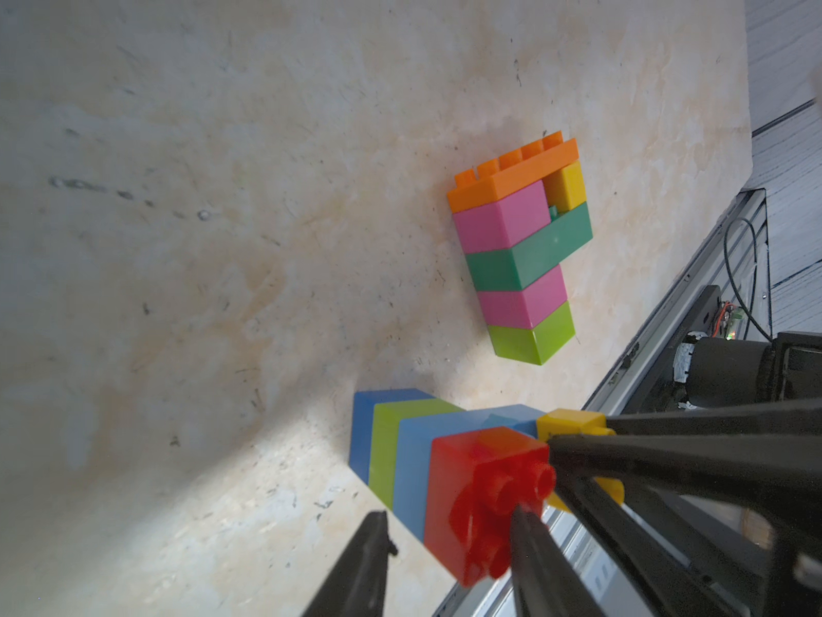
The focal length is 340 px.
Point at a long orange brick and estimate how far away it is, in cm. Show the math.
Pixel: (546, 155)
Endpoints: (448, 199), (576, 144)
Span in pixels = sqrt((576 - 448)^2 + (199 - 144)^2) = 139 px
Actual span: about 6.6 cm
Depth = focal length * actual span / span in pixels = 340 * 6.6 / 139 = 16.1 cm
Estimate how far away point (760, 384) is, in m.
0.266
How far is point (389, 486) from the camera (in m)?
0.115
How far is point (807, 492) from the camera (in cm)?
6.2
